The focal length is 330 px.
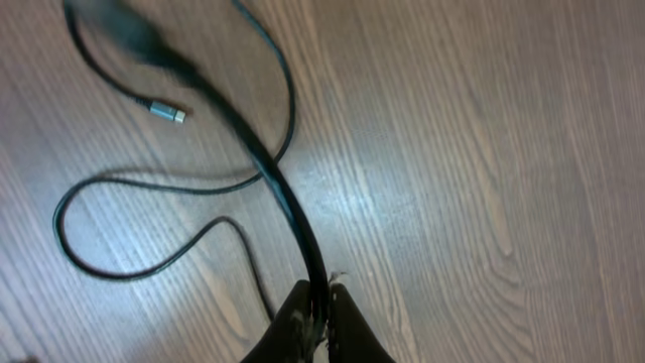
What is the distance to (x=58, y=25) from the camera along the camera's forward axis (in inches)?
10.16

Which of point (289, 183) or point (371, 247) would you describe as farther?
point (371, 247)

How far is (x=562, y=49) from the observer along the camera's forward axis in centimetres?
29.9

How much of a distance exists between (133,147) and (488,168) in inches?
12.89

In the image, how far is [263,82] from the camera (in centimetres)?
28.1

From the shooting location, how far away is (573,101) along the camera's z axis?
0.311m

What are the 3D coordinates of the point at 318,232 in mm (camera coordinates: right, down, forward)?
(-4, 48, 314)

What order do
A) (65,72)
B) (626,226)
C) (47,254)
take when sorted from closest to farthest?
(65,72) < (47,254) < (626,226)

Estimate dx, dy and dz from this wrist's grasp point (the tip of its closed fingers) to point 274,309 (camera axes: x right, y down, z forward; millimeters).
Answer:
(-48, 93, 231)

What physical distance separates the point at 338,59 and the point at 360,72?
0.022m

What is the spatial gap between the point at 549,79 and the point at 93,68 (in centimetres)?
40.3

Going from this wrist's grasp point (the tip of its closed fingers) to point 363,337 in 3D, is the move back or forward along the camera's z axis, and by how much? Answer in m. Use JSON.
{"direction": "back", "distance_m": 0.033}

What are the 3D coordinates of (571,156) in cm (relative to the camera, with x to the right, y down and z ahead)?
(24.7, -2.5, 32.3)

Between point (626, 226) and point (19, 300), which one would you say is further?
point (626, 226)

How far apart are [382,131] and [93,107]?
0.250 meters

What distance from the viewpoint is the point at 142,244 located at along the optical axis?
0.986 feet

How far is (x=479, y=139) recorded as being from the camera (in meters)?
0.310

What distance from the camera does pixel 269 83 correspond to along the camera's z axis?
28.2 cm

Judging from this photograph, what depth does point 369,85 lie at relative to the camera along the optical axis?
0.290 m

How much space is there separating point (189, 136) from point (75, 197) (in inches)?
4.56

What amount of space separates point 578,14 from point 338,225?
0.958ft

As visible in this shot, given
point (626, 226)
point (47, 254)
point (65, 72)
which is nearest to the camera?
point (65, 72)

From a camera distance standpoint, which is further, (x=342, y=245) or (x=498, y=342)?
(x=498, y=342)

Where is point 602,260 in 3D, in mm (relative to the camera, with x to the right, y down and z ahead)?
(302, 85, 350)

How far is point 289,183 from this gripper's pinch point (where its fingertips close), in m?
0.210

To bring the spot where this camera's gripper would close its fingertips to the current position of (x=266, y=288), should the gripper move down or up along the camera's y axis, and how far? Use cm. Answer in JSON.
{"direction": "down", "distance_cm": 7.1}

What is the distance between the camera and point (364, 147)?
0.988 feet
